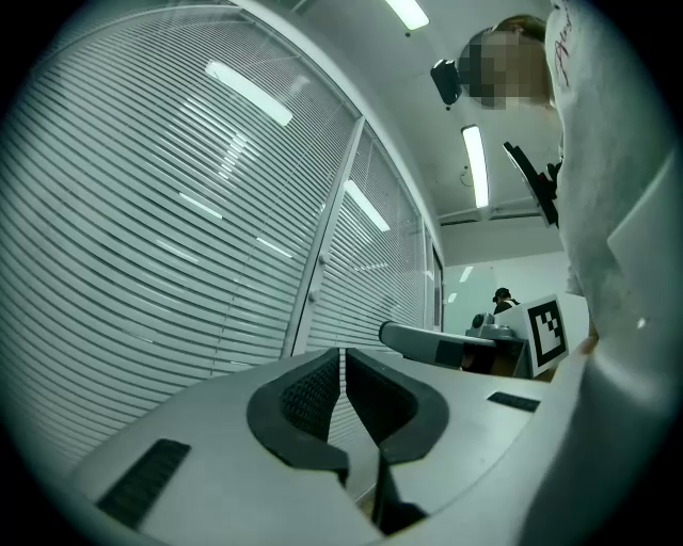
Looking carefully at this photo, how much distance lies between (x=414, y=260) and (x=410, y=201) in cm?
62.4

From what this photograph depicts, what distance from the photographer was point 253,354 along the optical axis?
314mm

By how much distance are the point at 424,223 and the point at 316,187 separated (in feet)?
4.84

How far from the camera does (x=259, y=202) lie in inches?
14.22

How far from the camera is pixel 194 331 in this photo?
0.768ft

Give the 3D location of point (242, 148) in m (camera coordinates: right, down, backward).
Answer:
(-0.254, -0.323, -0.320)

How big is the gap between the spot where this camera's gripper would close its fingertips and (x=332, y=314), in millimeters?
386

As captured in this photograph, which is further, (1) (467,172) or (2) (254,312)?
(1) (467,172)

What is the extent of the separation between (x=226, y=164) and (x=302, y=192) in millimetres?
230

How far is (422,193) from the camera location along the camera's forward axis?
183.0 cm

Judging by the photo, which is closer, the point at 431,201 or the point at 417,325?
the point at 417,325

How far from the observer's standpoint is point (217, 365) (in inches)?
9.92

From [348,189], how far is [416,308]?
0.94 m

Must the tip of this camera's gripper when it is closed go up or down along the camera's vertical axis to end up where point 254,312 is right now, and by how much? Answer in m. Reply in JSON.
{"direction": "down", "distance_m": 0.038}

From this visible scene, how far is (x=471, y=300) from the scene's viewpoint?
2.11 metres

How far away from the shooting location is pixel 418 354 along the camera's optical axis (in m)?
0.12

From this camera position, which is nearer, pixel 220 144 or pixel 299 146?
pixel 220 144

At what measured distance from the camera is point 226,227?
0.982 feet

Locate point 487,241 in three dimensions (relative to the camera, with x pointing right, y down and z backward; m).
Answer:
(2.672, -0.566, -2.313)

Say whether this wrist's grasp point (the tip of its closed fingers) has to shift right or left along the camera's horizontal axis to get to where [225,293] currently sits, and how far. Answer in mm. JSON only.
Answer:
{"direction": "left", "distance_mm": 244}

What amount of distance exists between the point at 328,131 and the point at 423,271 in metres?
1.25

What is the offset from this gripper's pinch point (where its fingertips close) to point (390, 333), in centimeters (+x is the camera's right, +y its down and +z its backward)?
(3.7, 0.2, -2.8)

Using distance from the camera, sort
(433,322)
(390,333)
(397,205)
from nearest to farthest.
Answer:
1. (390,333)
2. (397,205)
3. (433,322)

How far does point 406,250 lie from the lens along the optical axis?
106.5 centimetres

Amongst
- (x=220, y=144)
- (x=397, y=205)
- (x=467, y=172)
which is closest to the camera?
(x=220, y=144)

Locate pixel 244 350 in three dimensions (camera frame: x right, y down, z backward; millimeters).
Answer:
(-208, 170, -302)

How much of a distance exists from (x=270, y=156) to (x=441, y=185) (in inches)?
119.13
